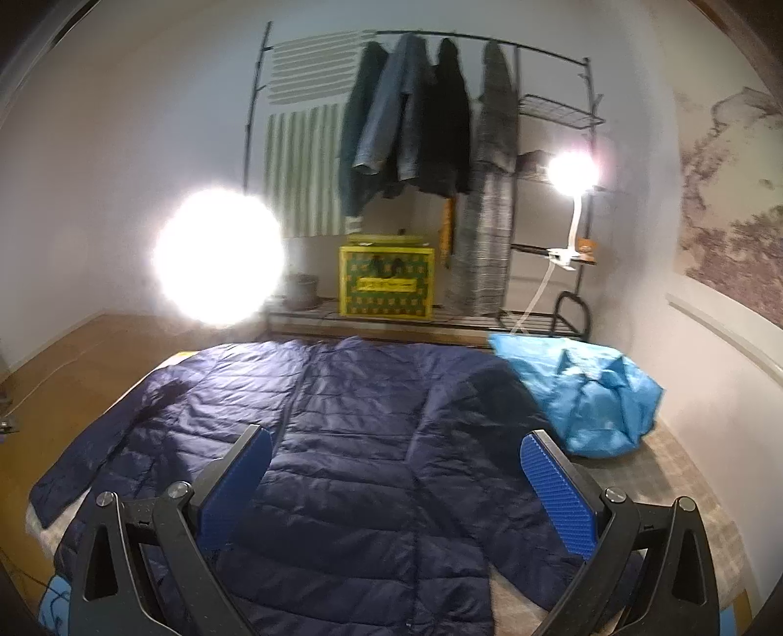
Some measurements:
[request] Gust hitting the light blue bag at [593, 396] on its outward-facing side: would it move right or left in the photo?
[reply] Left.
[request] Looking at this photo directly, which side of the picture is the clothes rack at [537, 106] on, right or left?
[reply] Right.
